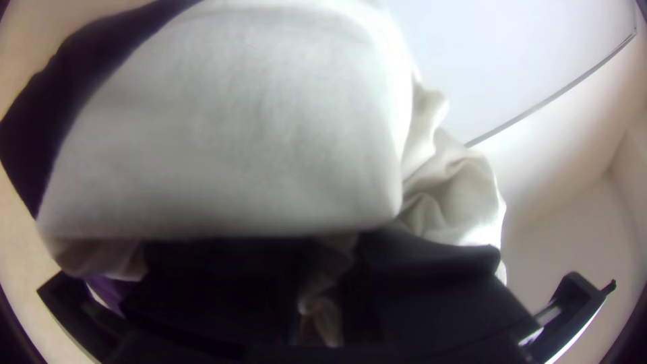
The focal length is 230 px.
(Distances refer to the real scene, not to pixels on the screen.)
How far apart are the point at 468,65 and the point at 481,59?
0.105 ft

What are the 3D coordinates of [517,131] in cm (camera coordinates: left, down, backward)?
(-50.1, -6.1, -44.0)

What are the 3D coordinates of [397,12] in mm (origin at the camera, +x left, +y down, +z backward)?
(-119, -230, -310)

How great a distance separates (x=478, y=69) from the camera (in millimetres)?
354

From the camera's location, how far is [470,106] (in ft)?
1.391

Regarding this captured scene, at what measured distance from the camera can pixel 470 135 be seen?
19.08 inches

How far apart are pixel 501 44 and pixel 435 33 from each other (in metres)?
0.144

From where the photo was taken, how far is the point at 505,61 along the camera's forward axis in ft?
1.063

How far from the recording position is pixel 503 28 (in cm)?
27.6

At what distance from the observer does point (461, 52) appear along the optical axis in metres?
0.340

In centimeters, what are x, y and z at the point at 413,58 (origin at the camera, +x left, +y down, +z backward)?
(-16.1, -17.4, -37.1)

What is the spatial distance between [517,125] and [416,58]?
343 millimetres

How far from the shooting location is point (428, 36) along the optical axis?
0.331 m

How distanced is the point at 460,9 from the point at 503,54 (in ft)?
0.438

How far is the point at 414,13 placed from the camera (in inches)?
12.01

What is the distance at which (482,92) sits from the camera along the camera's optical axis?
15.40 inches
